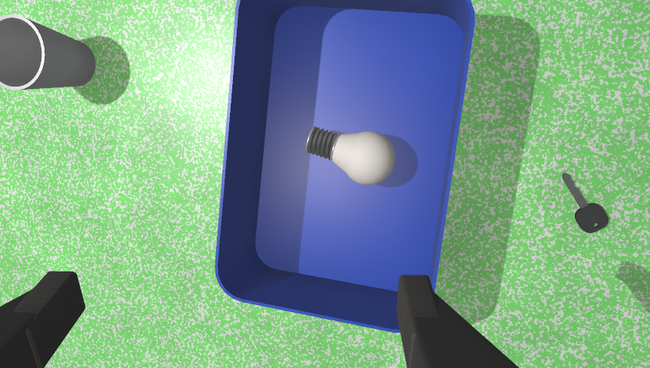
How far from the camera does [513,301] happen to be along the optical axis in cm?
43.6

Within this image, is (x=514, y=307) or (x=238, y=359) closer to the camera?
(x=514, y=307)

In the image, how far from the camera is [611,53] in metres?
0.395

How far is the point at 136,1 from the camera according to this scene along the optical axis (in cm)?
48.4

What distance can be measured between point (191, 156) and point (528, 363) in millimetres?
383

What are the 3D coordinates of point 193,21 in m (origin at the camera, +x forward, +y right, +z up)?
(0.473, -0.131, 0.161)

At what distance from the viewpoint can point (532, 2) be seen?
40.4 cm

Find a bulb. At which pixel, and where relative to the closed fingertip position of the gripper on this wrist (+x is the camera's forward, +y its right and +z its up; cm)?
(355, 153), offset (28.1, 4.8, 5.3)

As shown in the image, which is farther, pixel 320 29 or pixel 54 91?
pixel 54 91

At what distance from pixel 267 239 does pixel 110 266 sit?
190 millimetres

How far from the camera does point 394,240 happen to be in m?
0.451

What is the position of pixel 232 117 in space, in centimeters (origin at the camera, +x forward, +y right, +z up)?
(38.6, -7.5, 5.4)

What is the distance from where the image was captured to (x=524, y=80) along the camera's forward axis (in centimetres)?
41.2

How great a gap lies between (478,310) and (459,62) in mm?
228

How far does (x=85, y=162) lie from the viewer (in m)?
0.519

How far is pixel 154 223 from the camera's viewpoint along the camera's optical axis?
1.670ft

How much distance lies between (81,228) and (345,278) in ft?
0.990

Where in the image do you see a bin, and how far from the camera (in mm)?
(305, 199), 465 mm

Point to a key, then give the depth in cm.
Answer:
[586, 210], 41.0 cm

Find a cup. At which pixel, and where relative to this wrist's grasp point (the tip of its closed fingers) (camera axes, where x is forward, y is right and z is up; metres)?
(26,54), offset (0.352, -0.276, 0.157)

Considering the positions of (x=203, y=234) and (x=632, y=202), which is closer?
(x=632, y=202)
